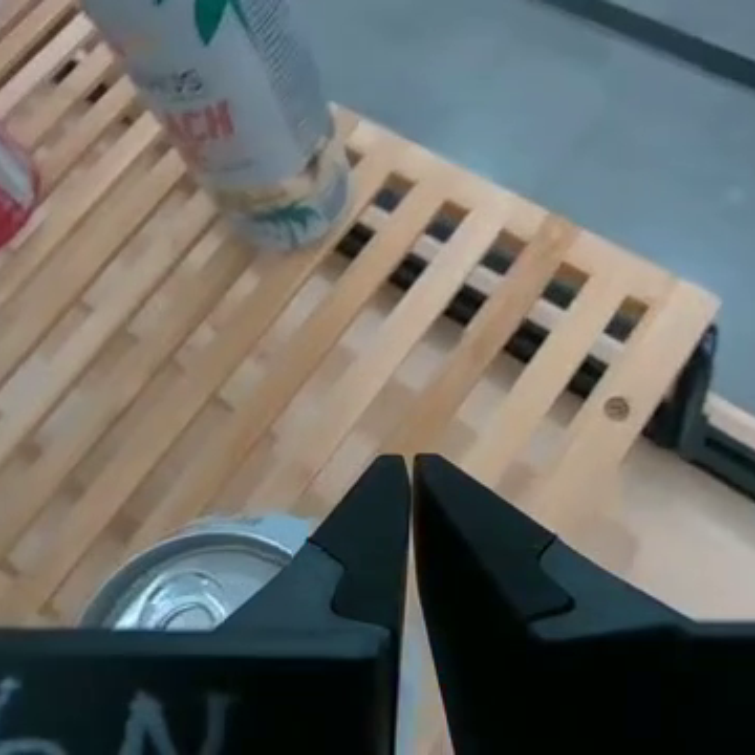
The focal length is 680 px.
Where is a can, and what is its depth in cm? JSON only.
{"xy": [221, 66], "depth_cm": 18.8}
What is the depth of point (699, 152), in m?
1.385
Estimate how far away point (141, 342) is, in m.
0.279
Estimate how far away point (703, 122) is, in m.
1.408
